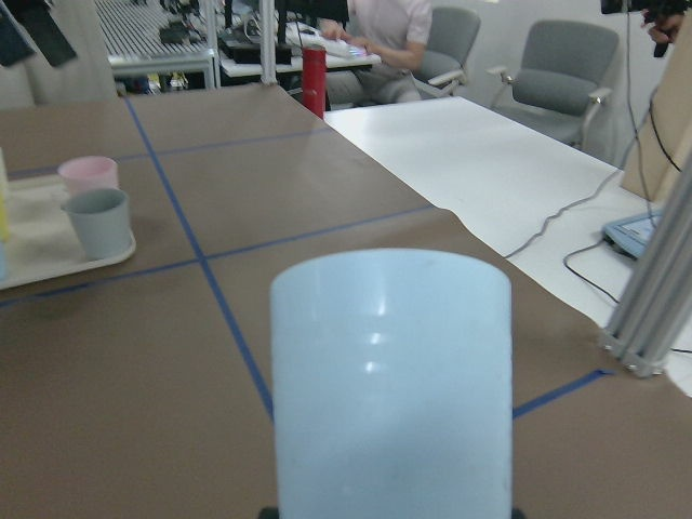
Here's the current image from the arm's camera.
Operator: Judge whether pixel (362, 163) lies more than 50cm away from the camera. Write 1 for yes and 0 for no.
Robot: 1
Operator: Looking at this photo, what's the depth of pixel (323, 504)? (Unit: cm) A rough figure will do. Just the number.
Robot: 11
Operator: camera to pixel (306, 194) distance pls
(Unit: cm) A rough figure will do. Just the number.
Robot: 88
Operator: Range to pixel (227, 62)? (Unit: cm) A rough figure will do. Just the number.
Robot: 201
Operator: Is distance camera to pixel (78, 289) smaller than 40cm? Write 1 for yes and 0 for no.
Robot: 0
